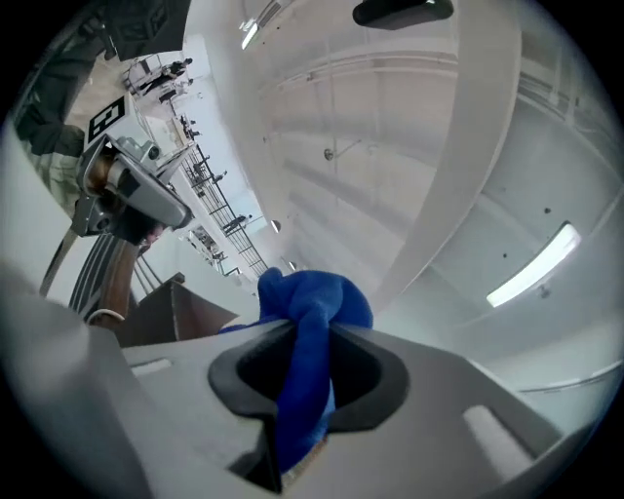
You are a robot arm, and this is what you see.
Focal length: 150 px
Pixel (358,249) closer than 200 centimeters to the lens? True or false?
false
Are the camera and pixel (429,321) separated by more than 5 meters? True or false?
false
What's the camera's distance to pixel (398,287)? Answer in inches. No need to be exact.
roughly 48 inches
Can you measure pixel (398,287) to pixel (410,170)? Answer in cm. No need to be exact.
roughly 168 centimeters
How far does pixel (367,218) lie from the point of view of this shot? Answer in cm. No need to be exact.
roughly 291 centimeters
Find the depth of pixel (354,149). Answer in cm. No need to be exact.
roughly 224 centimeters
